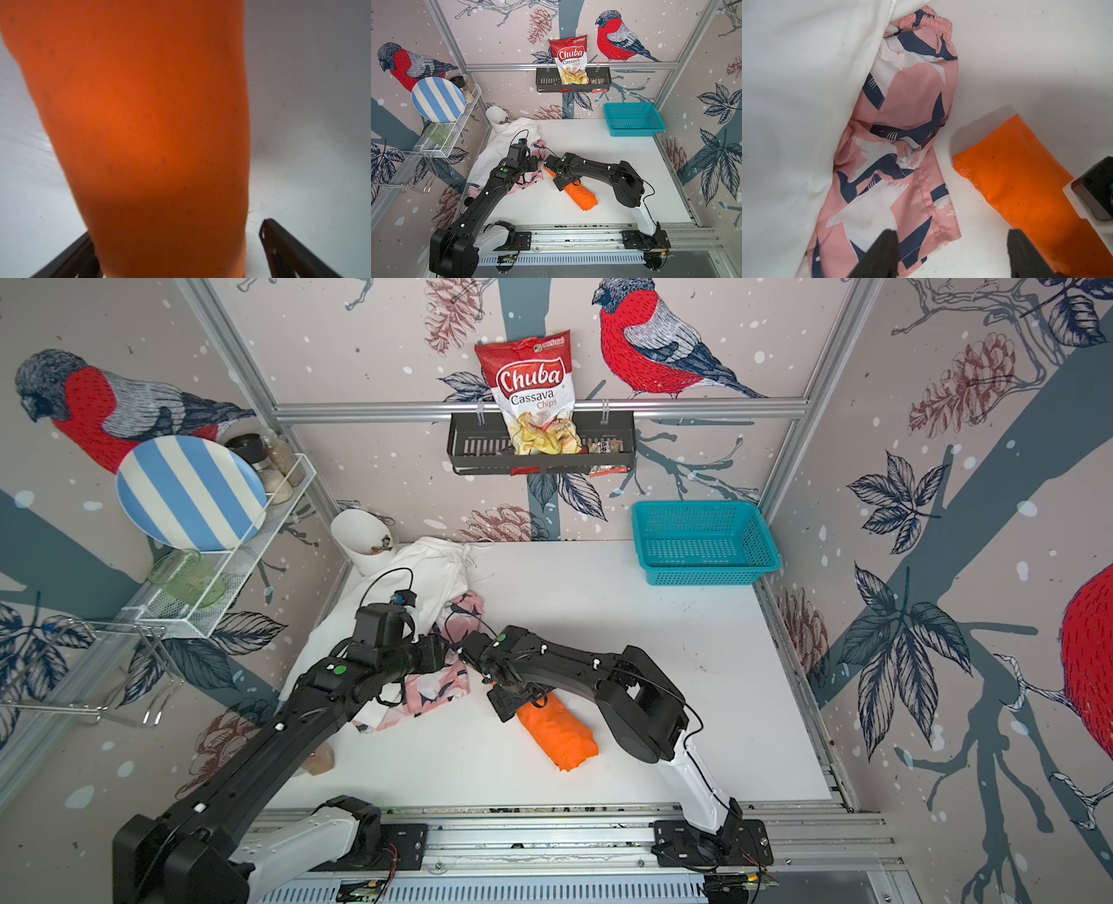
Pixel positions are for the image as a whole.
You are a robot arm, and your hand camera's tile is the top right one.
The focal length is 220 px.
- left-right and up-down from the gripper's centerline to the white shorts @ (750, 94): Left 19.1 cm / up 1.5 cm.
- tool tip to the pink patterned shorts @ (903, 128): 16.0 cm.
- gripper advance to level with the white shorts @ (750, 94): 12.6 cm.
